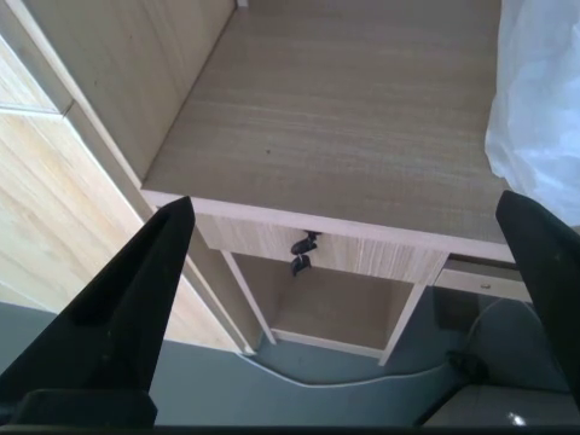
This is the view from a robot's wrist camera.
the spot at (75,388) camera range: 68 mm
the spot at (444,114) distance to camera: 434 mm
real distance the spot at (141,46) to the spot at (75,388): 376 mm
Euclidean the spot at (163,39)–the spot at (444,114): 311 mm
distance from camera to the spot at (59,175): 386 mm
